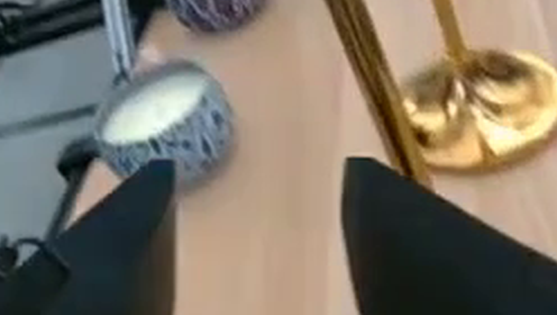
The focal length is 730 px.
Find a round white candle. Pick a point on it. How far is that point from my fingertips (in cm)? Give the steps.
Where the fingertips would meet: pixel (257, 186), depth ~ 10.9 cm
Round white candle: pixel (167, 100), depth ~ 33.1 cm
Ahead = object depth - fingertip depth = 33.1 - 10.9 = 22.2 cm
Right of the fingertips ~ -2.0 cm
Down from the fingertips ~ -0.1 cm
Total distance = sqrt(ahead**2 + right**2 + down**2) = sqrt(22.2**2 + (-2.0)**2 + (-0.1)**2) = 22.3 cm
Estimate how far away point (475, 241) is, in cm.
7.6
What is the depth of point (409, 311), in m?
0.080
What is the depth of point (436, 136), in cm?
27.6
